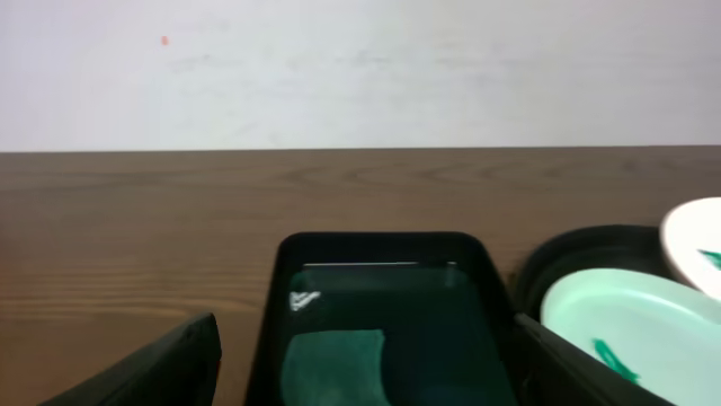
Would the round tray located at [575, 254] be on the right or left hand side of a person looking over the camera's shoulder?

Right

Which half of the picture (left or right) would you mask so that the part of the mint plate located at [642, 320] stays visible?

Left

